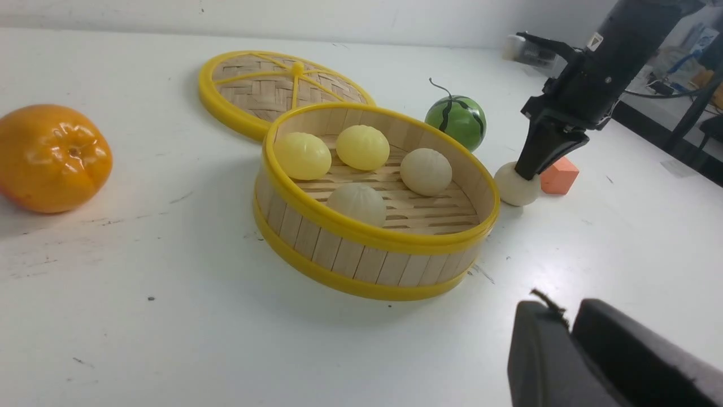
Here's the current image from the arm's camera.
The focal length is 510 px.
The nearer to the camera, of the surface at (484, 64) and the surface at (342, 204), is the surface at (342, 204).
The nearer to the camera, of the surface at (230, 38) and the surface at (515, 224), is the surface at (515, 224).
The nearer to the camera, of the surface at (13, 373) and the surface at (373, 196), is the surface at (13, 373).
